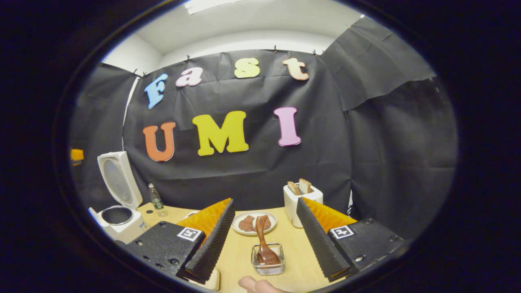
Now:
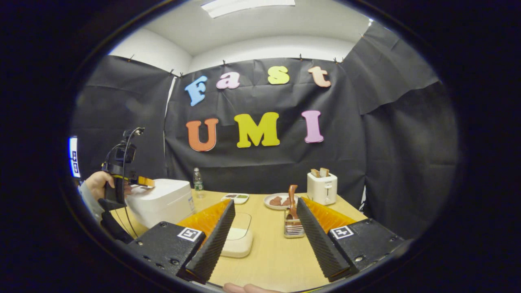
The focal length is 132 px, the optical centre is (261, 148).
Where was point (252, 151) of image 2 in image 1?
[217, 159]
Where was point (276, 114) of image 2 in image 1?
[242, 114]
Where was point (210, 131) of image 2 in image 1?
[167, 137]
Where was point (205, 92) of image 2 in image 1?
[164, 91]
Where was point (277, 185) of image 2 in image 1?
[249, 198]
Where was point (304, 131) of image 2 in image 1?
[278, 132]
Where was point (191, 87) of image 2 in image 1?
[151, 87]
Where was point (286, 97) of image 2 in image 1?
[255, 93]
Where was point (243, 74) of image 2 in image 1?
[207, 68]
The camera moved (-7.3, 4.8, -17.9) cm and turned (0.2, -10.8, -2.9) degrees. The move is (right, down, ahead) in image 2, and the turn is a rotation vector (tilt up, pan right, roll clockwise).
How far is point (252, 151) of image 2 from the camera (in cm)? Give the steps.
In image 1: (217, 159)
Lens distortion: small
With the camera's turn undone = (217, 159) rotated by (-0.2, 10.8, 2.9) degrees = (243, 157)
Disparity in x = 243 - 252 = -9 px, too small to triangulate
Estimated depth ~ 105.6 cm
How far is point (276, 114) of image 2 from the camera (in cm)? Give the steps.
In image 1: (242, 114)
Lens distortion: too large to triangulate
Estimated depth ~ 104.7 cm
